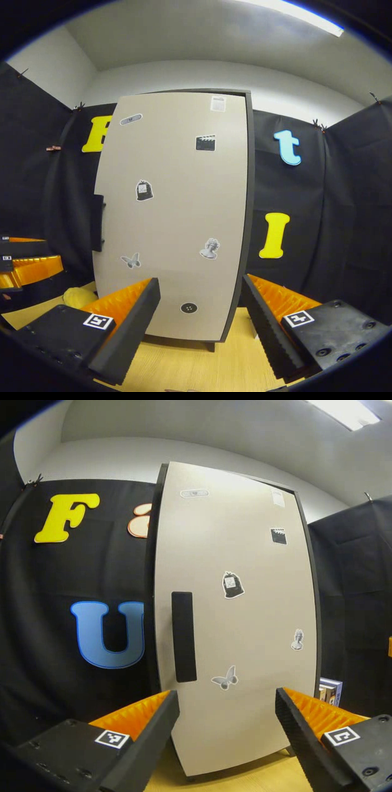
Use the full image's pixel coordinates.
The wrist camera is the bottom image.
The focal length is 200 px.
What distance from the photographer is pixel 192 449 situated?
1.437 m

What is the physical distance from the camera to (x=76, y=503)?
737 millimetres

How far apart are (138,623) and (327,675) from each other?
4.081ft

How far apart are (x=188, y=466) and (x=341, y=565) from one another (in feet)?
4.221

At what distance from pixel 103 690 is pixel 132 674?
0.156 metres

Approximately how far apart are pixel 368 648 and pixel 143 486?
5.624 feet

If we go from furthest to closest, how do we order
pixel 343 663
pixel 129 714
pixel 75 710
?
pixel 343 663
pixel 75 710
pixel 129 714

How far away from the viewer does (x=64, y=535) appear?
27.55 inches

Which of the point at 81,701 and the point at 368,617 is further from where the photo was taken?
the point at 368,617

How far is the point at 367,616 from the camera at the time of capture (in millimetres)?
914

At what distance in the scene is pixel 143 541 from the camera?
2.721 feet

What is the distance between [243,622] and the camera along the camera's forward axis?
0.332m

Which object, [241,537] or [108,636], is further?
[108,636]

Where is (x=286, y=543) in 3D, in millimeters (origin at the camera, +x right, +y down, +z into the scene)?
(194, -132, 392)

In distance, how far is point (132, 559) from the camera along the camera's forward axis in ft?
2.621

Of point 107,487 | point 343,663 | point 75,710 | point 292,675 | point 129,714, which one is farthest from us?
point 343,663

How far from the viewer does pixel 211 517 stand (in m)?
0.355

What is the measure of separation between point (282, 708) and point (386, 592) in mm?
1275

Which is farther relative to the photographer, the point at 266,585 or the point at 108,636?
the point at 108,636

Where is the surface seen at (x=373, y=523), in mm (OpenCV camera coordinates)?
(1142, -562, 834)

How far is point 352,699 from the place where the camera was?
2.793 ft

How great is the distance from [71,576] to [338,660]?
5.344 feet

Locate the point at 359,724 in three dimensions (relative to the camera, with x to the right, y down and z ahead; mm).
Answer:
(79, 76, 54)
